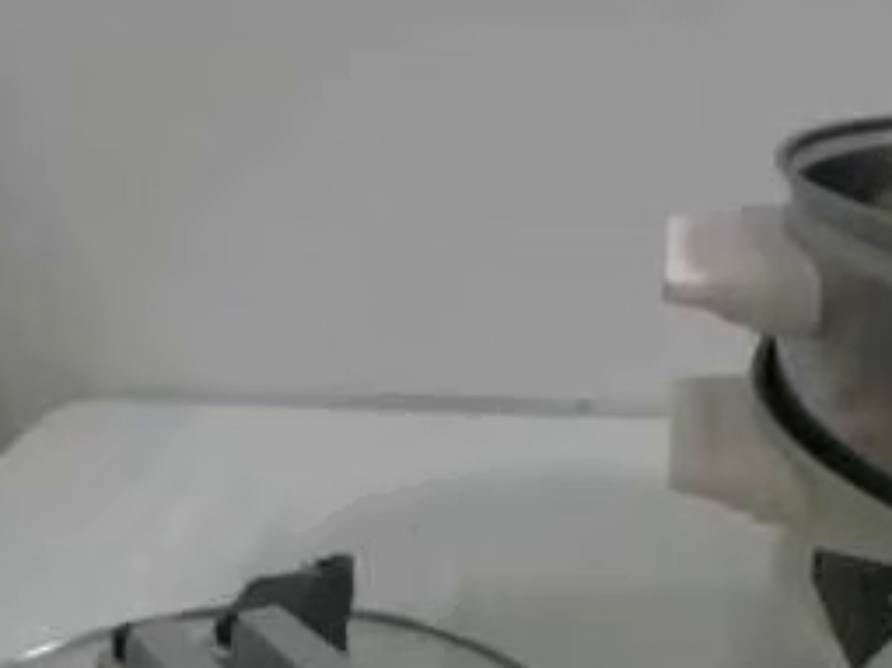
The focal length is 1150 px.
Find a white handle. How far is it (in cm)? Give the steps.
Position in the image: (739, 267)
Edge pixels: (666, 271), (816, 271)
Size in pixels = 816 − 666 = 150 px
Real size ≈ 4.3 cm
Depth = focal length × real size ÷ size in pixels = 1150 × 4.3 ÷ 150 = 33.0 cm
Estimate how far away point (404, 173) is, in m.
0.69
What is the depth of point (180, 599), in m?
0.52
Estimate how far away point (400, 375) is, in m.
0.73
